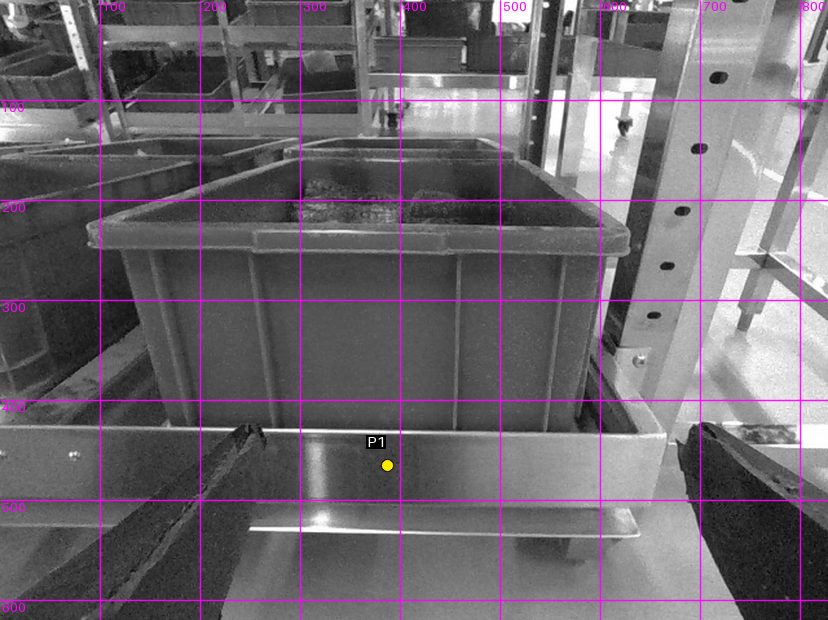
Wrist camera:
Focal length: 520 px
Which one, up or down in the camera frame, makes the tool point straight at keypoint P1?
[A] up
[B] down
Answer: B
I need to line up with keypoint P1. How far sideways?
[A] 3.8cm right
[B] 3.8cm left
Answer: B
